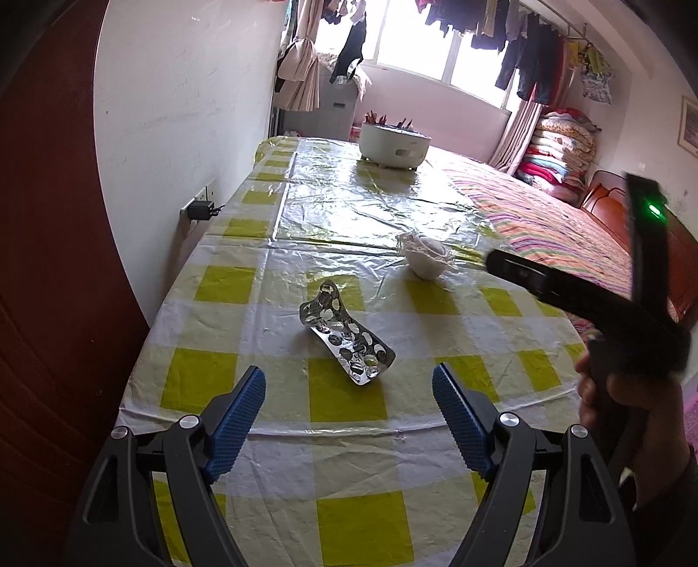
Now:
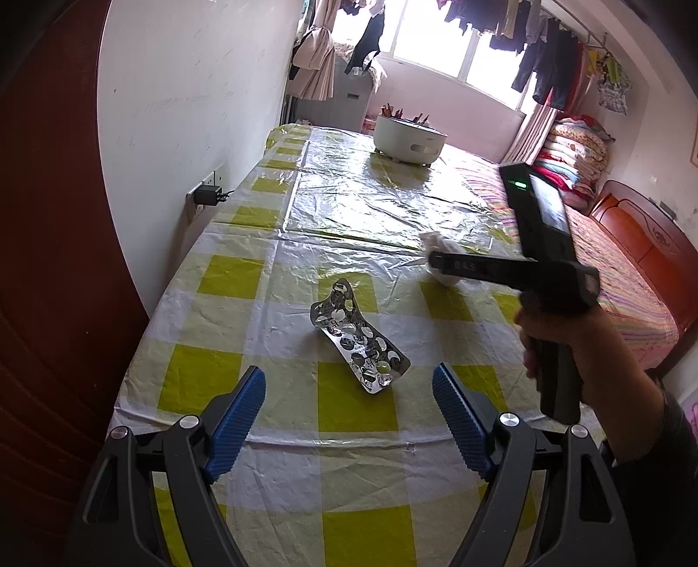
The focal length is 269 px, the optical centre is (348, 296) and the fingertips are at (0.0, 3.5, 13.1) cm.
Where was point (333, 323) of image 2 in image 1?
[322, 322]
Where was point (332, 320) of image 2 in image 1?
[321, 319]
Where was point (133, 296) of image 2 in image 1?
[133, 305]
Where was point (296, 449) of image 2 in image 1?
[289, 438]
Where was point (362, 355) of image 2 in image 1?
[350, 350]
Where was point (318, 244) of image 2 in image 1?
[306, 251]
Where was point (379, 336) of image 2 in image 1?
[365, 331]
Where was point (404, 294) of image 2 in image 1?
[390, 293]
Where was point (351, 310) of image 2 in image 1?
[338, 309]
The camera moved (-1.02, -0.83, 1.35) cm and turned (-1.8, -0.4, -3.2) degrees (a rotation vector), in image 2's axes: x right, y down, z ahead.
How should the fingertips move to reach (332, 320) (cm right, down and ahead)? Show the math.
Same point in image 1: (321, 319)
Lens distortion: small
With the camera's turn undone = (321, 319) rotated by (1.8, 0.4, 3.2) degrees = (322, 309)
Disparity in y = 309 − 320 = -11 px
Pixels from centre = 309 − 296 = 13 px
Depth = (focal length × move down − pixels from centre × move ahead) ÷ disparity = (269 × (-0.83) − 13 × 1.35) ÷ (-11) = (-223.27 − 17.55) ÷ (-11) = -240.82 ÷ (-11) = 21.9 cm
Right of the camera = (x − centre x) × depth ÷ focal length = (332 − 348) × 21.9 ÷ 269 = -1.3 cm
Down from the camera = (y − centre y) × depth ÷ focal length = (320 − 296) × 21.9 ÷ 269 = 2.0 cm
Offset = (right, down, depth) − fingertips = (-1.3, 2.0, 21.9) − (0.0, 3.5, 13.1) = (-1.3, -1.5, 8.8) cm
Is that point where the fingertips would close? no
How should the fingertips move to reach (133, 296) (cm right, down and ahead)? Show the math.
Same point in image 1: (133, 305)
Lens distortion: noticeable, but triangulation still works here
With the camera's turn undone = (133, 305) rotated by (1.8, 0.4, 3.2) degrees = (136, 285)
Disparity in y = 285 − 296 = -11 px
Pixels from centre = 285 − 296 = -11 px
Depth = (focal length × move down − pixels from centre × move ahead) ÷ disparity = (269 × (-0.83) − (-11) × 1.35) ÷ (-11) = (-223.27 − (-14.85)) ÷ (-11) = -208.42 ÷ (-11) = 18.9 cm
Right of the camera ≈ -19.9 cm
Down from the camera ≈ 0.0 cm
Offset = (right, down, depth) − fingertips = (-19.9, 0.0, 18.9) − (0.0, 3.5, 13.1) = (-19.9, -3.5, 5.8) cm
Is that point where the fingertips would close? no
